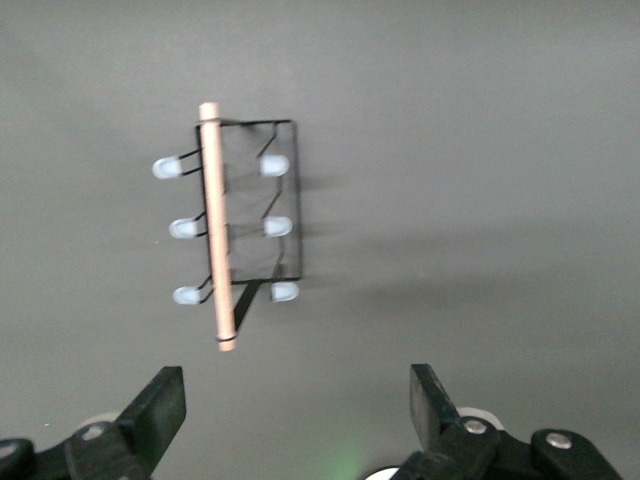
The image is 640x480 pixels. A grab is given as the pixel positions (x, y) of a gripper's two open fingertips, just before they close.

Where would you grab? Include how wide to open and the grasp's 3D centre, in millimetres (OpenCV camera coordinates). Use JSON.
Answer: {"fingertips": [[191, 204], [195, 241]], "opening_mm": 41, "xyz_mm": [-143, -23, 427]}

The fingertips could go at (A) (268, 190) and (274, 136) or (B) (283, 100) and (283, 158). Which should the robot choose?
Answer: A

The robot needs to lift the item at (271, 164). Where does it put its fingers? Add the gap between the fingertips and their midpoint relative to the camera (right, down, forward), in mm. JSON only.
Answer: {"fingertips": [[277, 145], [278, 183]], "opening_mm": 40, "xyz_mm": [-49, -85, 414]}

